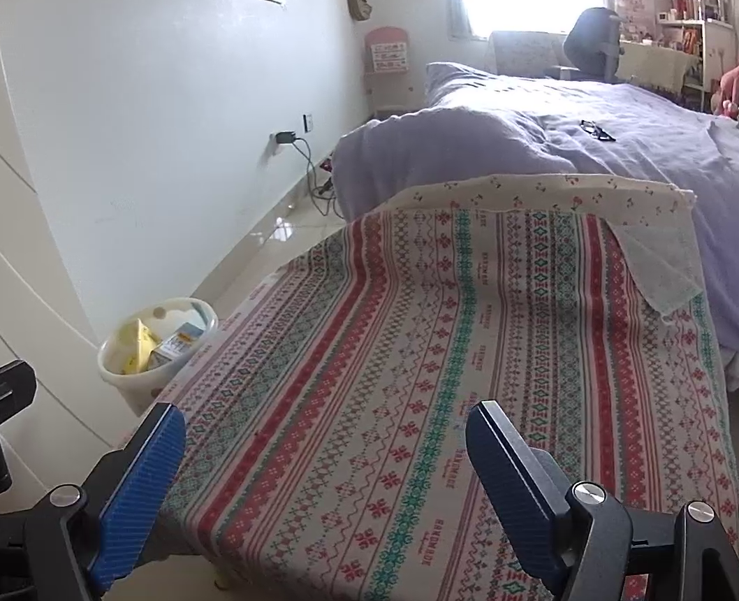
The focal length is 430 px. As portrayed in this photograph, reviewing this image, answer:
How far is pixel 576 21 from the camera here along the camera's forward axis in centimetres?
182.2

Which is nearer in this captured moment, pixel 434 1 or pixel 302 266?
pixel 302 266

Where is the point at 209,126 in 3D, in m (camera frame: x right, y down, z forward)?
(-0.455, -0.504, 1.113)

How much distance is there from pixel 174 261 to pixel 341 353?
727mm

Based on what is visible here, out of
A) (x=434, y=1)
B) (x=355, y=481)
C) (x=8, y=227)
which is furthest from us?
(x=434, y=1)

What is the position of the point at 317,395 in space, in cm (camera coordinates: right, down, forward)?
(-5.1, 9.5, 42.1)

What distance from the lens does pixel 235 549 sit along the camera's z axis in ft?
0.934

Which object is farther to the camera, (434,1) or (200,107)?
(434,1)

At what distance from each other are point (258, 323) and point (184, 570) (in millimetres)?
422

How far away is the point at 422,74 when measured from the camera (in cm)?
291.0

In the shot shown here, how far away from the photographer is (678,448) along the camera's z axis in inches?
12.14

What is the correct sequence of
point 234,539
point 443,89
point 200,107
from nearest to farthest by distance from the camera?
1. point 234,539
2. point 200,107
3. point 443,89

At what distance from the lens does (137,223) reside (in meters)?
0.864

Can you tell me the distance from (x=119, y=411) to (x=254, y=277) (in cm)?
67.3

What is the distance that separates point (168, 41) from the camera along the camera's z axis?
87.3 centimetres

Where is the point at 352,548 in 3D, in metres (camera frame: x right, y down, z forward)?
(-0.009, 0.184, 0.283)

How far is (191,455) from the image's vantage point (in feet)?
1.182

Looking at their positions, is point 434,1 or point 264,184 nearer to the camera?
point 264,184

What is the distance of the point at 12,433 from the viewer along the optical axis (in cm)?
43.3

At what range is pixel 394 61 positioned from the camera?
2.855m

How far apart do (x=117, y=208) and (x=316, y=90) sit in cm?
146.8

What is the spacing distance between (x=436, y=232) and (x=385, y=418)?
0.764ft

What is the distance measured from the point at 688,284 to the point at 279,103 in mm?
1567
